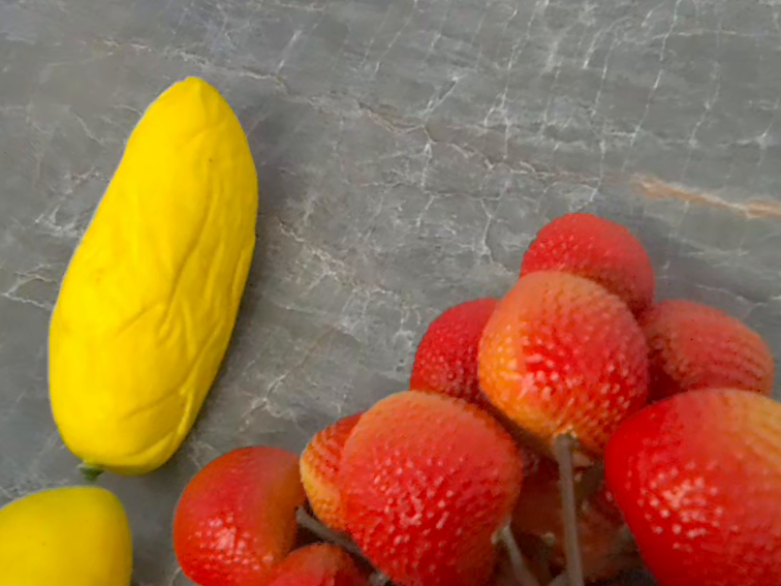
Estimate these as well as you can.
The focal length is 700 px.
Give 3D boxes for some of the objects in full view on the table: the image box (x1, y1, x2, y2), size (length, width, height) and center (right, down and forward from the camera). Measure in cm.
- yellow fruit: [49, 79, 257, 473]; [11.7, 3.6, 4.9]; [-6.7, -0.2, 23.1] cm

